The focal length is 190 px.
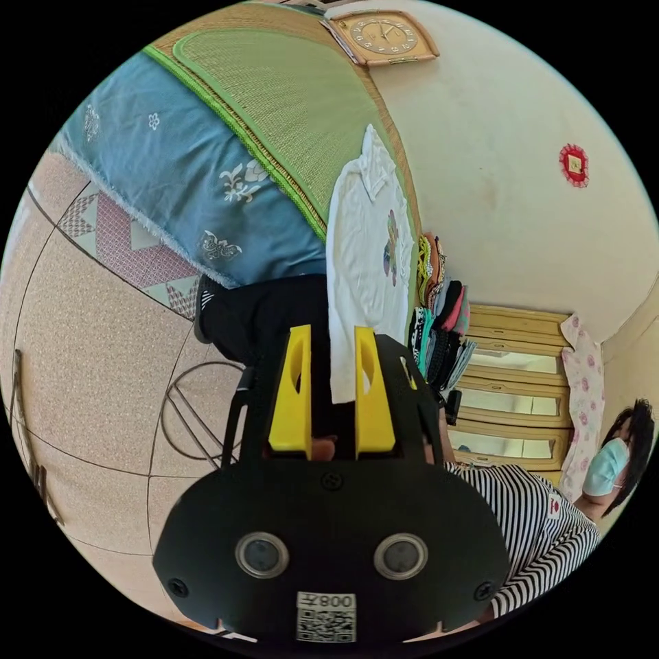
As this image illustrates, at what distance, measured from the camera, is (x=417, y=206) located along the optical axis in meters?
1.031

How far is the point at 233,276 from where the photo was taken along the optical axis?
408mm

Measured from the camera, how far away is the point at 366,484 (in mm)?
45

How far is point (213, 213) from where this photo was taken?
21.2 cm

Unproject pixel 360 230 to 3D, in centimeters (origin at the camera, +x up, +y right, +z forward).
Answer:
(22.1, 5.9, 36.5)

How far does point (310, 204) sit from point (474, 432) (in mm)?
1893

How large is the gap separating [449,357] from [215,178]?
145.9 cm

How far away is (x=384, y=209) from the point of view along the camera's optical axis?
48.5 cm

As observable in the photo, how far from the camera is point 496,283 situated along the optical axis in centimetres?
131.0

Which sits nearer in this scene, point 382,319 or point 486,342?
point 382,319

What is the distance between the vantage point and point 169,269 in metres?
0.476

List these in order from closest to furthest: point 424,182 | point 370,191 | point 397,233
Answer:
point 370,191 → point 397,233 → point 424,182

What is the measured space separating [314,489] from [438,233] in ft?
5.141

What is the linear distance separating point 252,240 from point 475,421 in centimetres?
190.5

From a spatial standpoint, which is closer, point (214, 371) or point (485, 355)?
point (214, 371)

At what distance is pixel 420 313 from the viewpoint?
1.038 metres

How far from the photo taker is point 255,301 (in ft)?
1.068

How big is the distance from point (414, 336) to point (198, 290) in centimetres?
101.7

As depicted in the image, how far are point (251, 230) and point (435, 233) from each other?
4.577 feet

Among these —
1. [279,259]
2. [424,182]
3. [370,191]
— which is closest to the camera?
[279,259]

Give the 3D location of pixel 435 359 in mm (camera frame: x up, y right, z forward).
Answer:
(-158, 714, 1219)

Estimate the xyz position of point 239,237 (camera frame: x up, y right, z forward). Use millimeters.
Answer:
(162, -152, 273)
